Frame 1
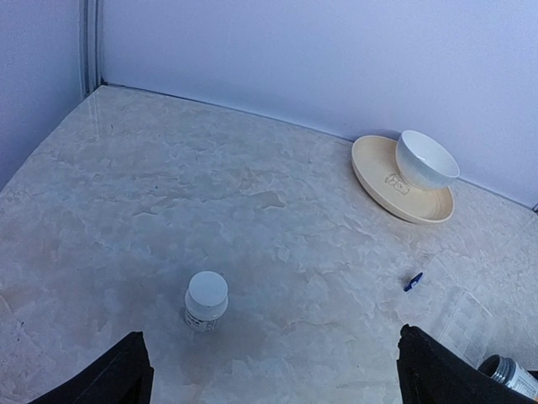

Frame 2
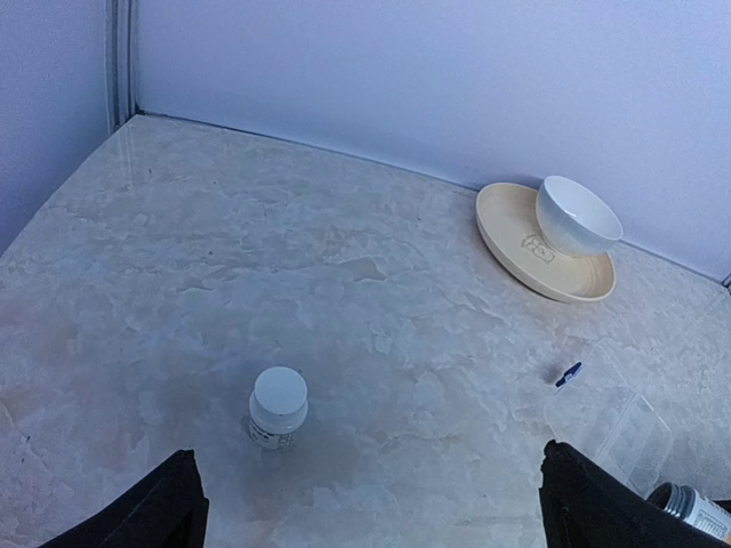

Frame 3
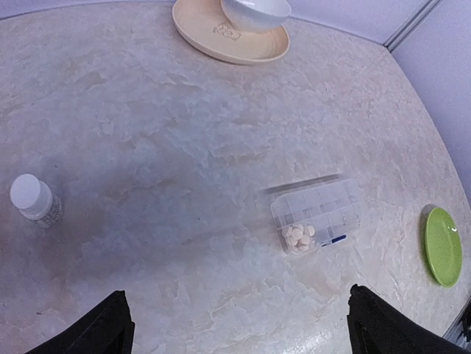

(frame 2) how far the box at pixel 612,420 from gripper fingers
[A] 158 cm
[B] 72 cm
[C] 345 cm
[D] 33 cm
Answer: [D] 33 cm
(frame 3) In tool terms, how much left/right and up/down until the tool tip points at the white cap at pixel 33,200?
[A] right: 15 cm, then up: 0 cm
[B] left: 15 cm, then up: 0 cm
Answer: [B] left: 15 cm, then up: 0 cm
